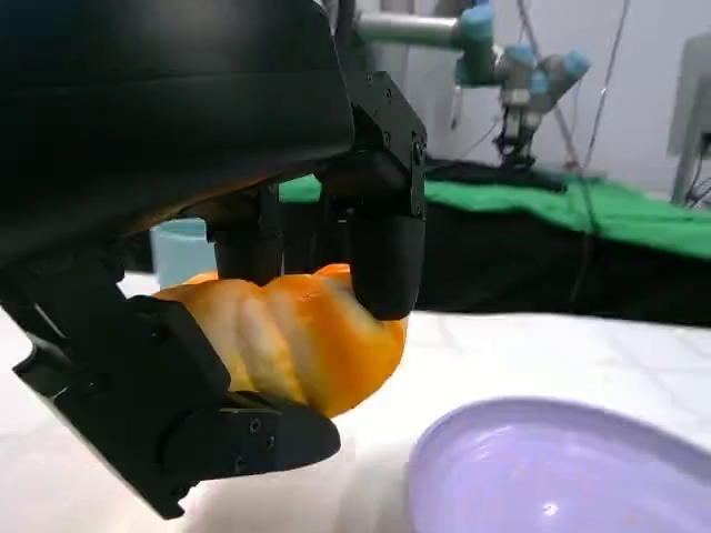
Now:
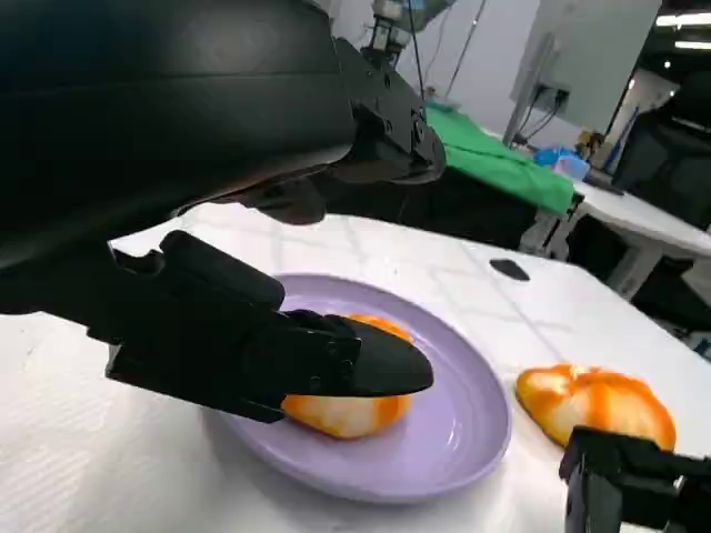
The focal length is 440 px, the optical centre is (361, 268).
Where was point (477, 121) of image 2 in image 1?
[632, 187]
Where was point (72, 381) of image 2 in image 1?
out of view
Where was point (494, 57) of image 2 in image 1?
[636, 117]
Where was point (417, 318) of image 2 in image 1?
[676, 453]
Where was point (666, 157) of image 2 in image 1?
out of view
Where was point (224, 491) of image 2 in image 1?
out of view
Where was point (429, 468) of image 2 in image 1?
out of view
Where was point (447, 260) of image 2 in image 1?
[665, 357]
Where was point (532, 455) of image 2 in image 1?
out of view
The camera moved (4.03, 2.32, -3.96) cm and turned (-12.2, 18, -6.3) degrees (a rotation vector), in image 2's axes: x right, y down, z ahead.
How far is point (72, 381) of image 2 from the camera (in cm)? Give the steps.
In image 1: out of view, so can't triangulate
Depth ≈ 22.6 cm
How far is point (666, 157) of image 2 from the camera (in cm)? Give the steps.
In image 1: out of view, so can't triangulate
Depth ≈ 169.1 cm
